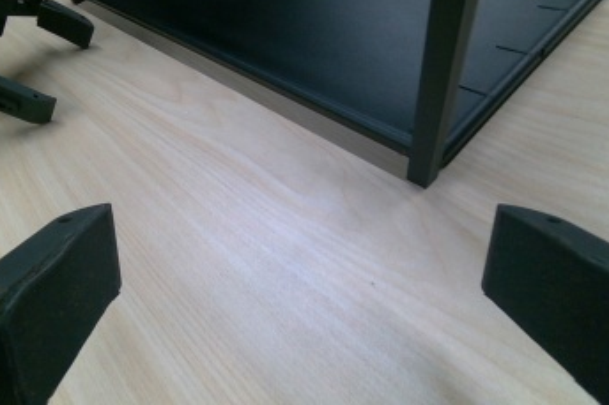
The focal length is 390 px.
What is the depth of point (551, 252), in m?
0.075
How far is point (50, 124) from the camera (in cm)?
23.5
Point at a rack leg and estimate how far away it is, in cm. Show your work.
Pixel: (438, 78)
Opposite edges: (420, 77), (458, 85)
Size in the image = √((458 - 420)² + (85 - 77)²) = 39 px
Physical size ≈ 1.2 cm
Depth = focal length · physical size / size in the image = 390 · 1.2 / 39 = 12.0 cm
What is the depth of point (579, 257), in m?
0.070
